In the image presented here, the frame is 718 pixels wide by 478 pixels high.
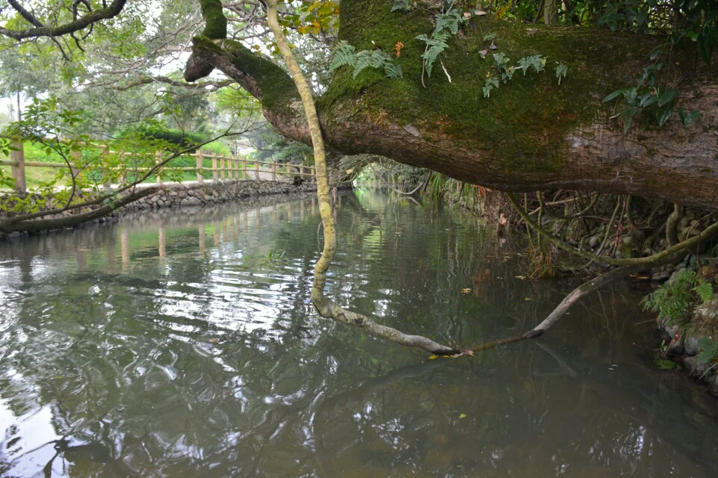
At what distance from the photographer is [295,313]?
471cm

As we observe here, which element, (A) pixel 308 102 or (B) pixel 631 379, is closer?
(A) pixel 308 102

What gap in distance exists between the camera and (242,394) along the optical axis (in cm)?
311

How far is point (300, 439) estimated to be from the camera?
2627mm

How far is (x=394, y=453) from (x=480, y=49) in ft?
6.96

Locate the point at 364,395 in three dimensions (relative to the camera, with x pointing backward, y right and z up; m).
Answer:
(-3.10, 0.03, -1.02)

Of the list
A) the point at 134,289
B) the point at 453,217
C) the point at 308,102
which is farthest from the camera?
the point at 453,217

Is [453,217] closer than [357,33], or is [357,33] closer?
[357,33]

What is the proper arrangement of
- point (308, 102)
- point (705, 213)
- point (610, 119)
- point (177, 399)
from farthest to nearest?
point (705, 213) → point (177, 399) → point (308, 102) → point (610, 119)

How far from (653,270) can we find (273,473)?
17.3ft

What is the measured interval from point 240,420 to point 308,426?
0.41 meters

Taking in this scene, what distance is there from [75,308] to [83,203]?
108cm

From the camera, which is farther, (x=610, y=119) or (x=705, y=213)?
(x=705, y=213)

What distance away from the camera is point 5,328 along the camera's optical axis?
4.26 metres

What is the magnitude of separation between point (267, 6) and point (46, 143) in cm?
365

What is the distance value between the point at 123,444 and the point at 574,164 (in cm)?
270

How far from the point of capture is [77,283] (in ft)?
19.6

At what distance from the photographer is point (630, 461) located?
245 centimetres

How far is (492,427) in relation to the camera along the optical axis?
9.00ft

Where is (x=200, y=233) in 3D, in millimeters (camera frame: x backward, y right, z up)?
(-10742, -3578, 127)

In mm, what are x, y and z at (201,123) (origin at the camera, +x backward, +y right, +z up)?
(-23516, -7795, 5708)

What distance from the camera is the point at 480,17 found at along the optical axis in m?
2.49

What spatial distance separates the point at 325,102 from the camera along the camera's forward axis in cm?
256
